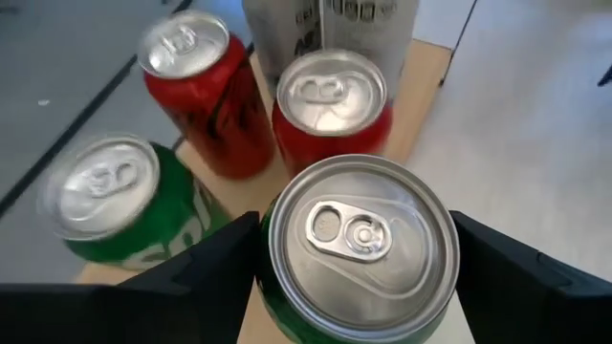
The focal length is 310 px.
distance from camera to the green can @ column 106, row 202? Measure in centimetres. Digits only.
13.3
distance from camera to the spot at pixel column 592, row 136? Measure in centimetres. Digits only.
31.4
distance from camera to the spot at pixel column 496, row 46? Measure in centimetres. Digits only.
37.7
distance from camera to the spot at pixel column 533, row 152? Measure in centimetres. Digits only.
31.2
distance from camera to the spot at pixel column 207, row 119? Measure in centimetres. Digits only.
19.4
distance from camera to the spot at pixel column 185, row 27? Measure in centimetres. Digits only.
18.8
